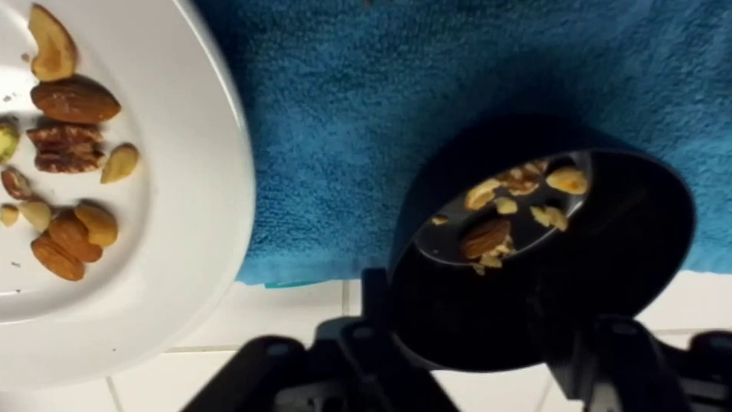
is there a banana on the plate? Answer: no, there's no banana on it.
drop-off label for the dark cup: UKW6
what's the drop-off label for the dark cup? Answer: UKW6
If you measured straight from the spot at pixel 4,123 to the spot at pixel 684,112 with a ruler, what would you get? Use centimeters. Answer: 21.8 centimetres
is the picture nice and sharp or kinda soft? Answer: it's kinda soft and a bit blurry, especially around the gripper at the bottom.
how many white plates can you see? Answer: just one
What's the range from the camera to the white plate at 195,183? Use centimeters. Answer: 17.7 centimetres
